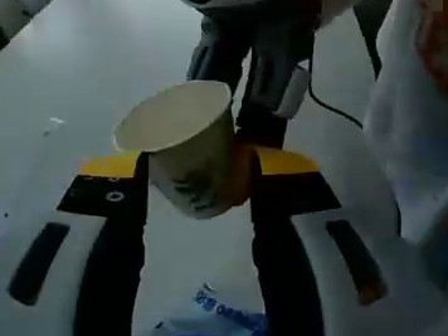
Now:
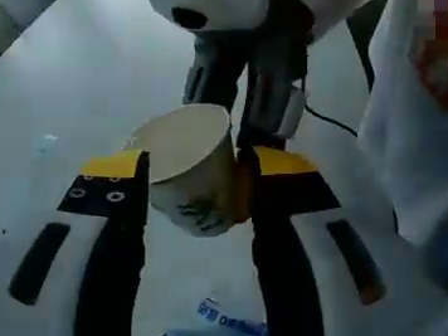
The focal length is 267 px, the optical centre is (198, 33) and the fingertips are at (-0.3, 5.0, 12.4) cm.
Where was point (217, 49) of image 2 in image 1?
[220, 29]
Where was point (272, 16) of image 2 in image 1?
out of view
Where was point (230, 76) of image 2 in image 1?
[234, 59]
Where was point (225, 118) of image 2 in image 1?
[227, 93]
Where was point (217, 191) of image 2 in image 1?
[213, 170]
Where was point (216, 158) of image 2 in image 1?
[214, 135]
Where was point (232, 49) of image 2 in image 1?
[234, 30]
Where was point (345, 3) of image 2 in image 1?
out of view
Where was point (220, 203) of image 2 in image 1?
[217, 184]
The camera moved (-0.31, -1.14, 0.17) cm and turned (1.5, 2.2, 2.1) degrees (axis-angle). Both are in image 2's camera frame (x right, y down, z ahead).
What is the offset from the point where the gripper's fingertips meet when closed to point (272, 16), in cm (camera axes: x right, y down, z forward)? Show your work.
In image 1: out of view, so can't triangulate
Estimated depth ~ 15.8 cm
Right of the camera = (x - centre x) * depth / focal length = (272 - 198) * 15.8 / 267 = 4.4 cm
Down from the camera = (y - centre y) * depth / focal length = (16 - 33) * 15.8 / 267 = -1.0 cm
From the fingertips = (right, down, depth) - fingertips = (4.4, -1.0, 15.8) - (-0.3, 5.0, 12.4) = (4.7, -6.0, 3.4) cm
Between the fingers? no
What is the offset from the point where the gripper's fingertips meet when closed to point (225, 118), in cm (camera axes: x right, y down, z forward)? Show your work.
In image 1: (227, 93)
Lens distortion: too large to triangulate
Estimated depth ~ 15.0 cm
Right of the camera ~ 1.6 cm
Down from the camera ~ 5.0 cm
From the fingertips = (right, down, depth) - fingertips = (1.6, 5.0, 15.0) - (-0.3, 5.0, 12.4) = (1.9, 0.0, 2.6) cm
Between the fingers? no
